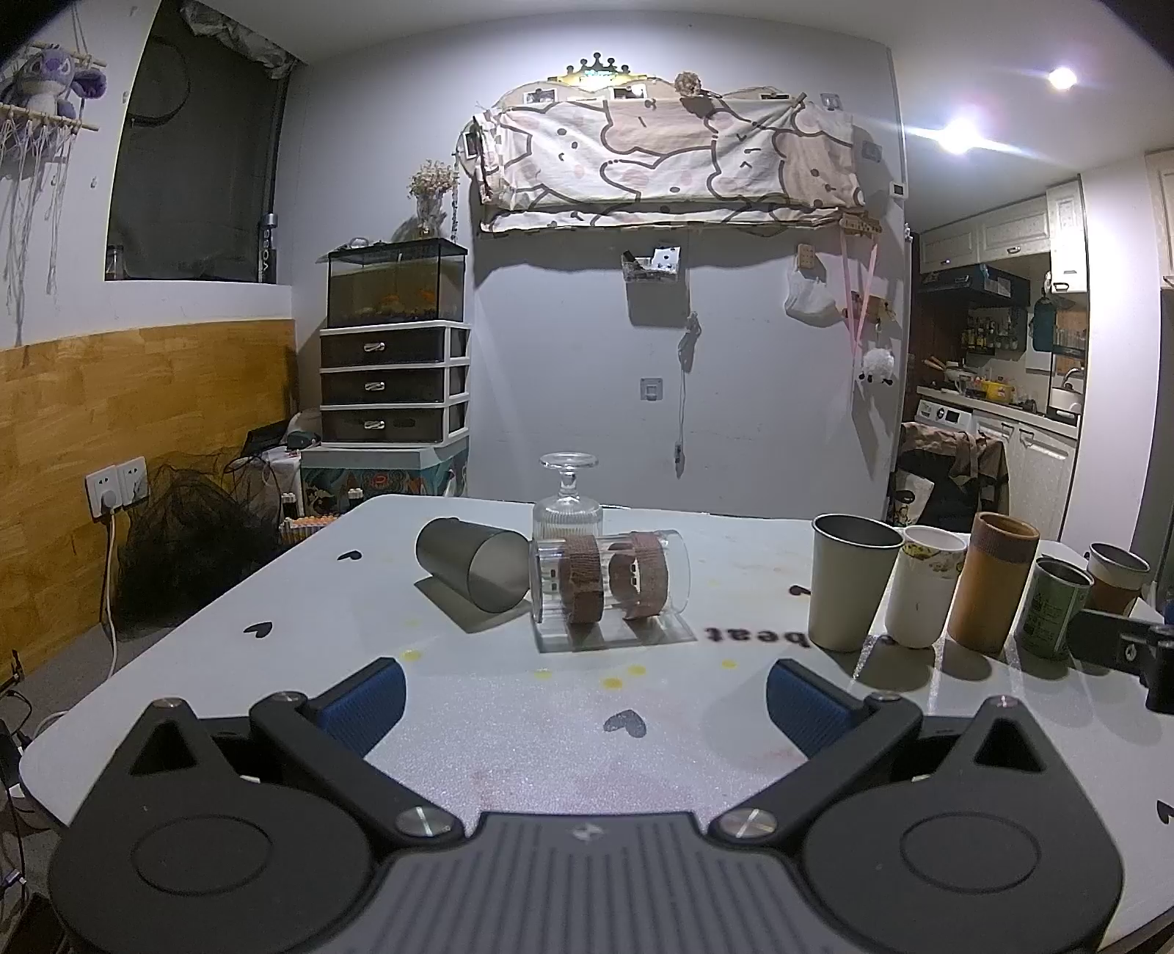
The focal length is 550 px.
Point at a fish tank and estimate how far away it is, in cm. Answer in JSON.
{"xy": [381, 282], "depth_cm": 111.9}
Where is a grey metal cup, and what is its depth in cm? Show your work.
Location: (478, 561)
Opposite edges: (465, 597), (481, 524)
Size in the image = √((481 - 465)² + (597 - 524)²) = 75 px
Actual size ≈ 6.6 cm
Depth = focal length · actual size / size in the image = 550 · 6.6 / 75 = 48.4 cm
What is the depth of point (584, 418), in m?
1.35
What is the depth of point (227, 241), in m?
1.08
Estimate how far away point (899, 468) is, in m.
1.35
